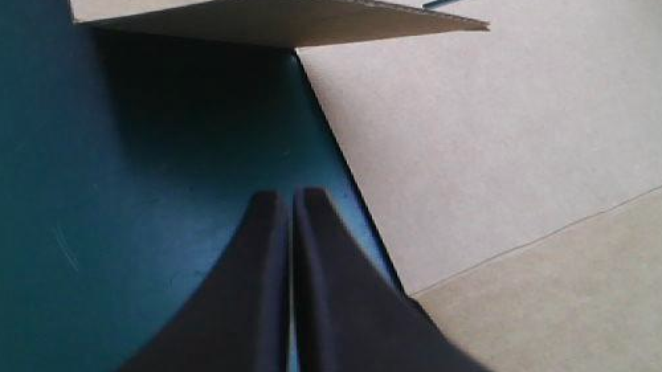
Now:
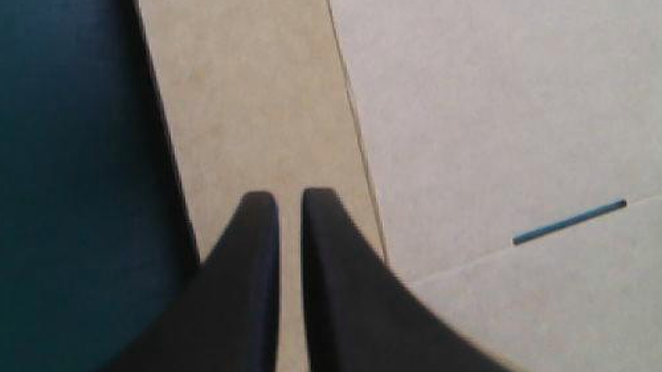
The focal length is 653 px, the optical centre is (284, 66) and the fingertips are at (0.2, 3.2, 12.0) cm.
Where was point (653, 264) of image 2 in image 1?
[596, 20]
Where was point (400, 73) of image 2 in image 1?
out of view
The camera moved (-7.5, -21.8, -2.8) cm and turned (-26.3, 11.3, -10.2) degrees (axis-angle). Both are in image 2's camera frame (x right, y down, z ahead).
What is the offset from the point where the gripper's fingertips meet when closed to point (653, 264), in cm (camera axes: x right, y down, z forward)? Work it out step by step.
In image 1: (596, 20)
Lens distortion: small
With the camera's turn undone = (596, 20) rotated by (26.3, -11.3, 10.2) degrees = (508, -246)
Parallax in y = -246 − 264 = -510 px
Pixels from centre = -246 − 66 = -312 px
Depth = (focal length × move down − pixels from centre × move ahead) / parallax = (653 × (-21.8) − (-312) × (-2.8)) / (-510) = (-14235.4 − 873.6) / (-510) = -15109 / (-510) = 29.6 cm
Right of the camera ≈ 16.5 cm
Down from the camera ≈ 8.8 cm
Offset = (right, down, depth) − fingertips = (16.5, 8.8, 29.6) − (0.2, 3.2, 12.0) = (16.3, 5.6, 17.6) cm
If I closed now, would that point be between the fingertips? no
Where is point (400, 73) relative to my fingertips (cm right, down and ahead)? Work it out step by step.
In image 1: out of view, so can't triangulate
Estimated depth ≈ 26.4 cm
Right of the camera = (x − centre x) × depth / focal length = (400 − 284) × 26.4 / 653 = 4.7 cm
Down from the camera = (y − centre y) × depth / focal length = (73 − 66) × 26.4 / 653 = 0.3 cm
Offset = (right, down, depth) − fingertips = (4.7, 0.3, 26.4) − (0.2, 3.2, 12.0) = (4.5, -2.9, 14.4) cm
If I closed now, would that point be between the fingertips? no
